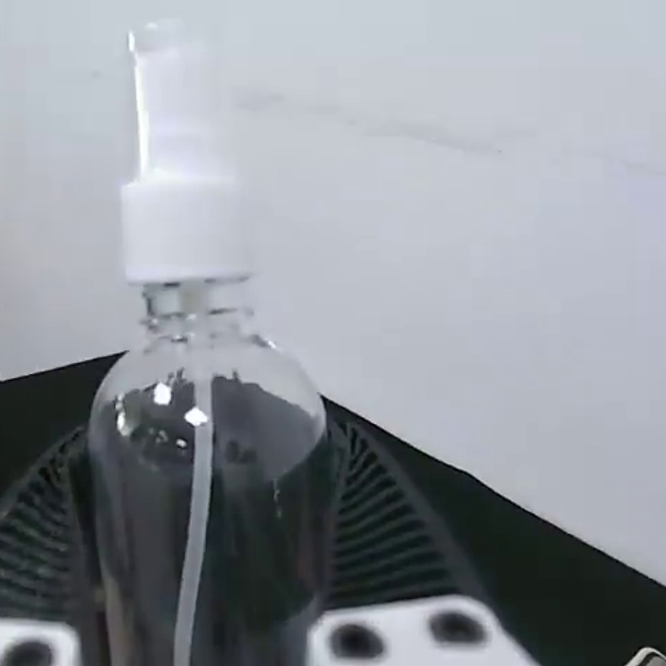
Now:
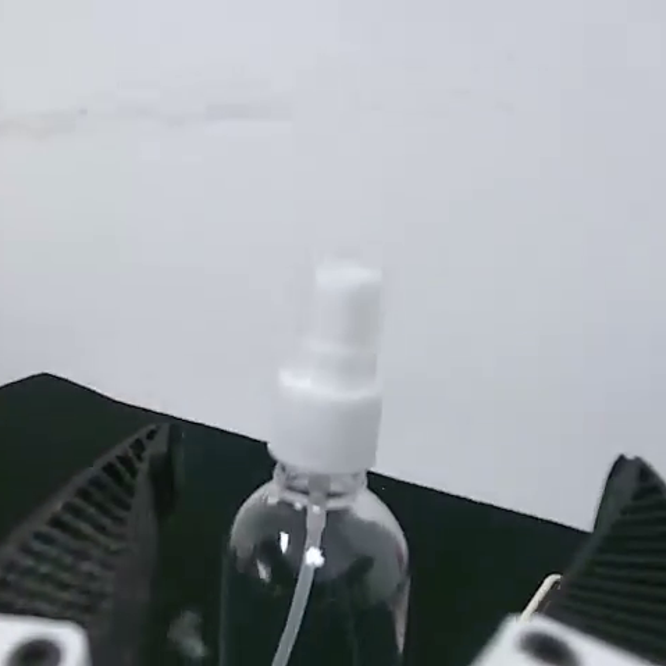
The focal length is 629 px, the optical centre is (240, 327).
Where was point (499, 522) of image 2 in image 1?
[603, 571]
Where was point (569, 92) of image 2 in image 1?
out of view
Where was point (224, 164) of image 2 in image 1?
[416, 184]
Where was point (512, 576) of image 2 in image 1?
[602, 626]
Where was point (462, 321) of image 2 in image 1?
[616, 386]
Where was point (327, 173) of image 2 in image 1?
[517, 217]
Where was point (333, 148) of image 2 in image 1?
[528, 196]
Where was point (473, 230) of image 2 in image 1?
[650, 309]
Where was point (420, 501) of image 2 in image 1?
[536, 533]
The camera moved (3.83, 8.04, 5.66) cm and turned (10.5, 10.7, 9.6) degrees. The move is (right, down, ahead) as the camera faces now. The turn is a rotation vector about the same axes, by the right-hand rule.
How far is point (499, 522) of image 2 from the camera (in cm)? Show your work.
Match in image 1: (603, 571)
Lens distortion: small
Corrected for the turn = (603, 571) rotated by (-10.5, -10.7, -9.6) degrees = (525, 628)
Shift in y = 628 - 522 = 106 px
Pixels from centre = 628 - 327 = 301 px
Depth = (focal length * move down - pixels from centre * move ahead) / shift = (629 * 8.04 - 301 * 5.66) / 106 = (5057.16 - 1703.66) / 106 = 3353.5 / 106 = 31.6 cm
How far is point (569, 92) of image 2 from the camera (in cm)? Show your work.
Match in image 1: out of view, so can't triangulate
Depth ≈ 31.7 cm
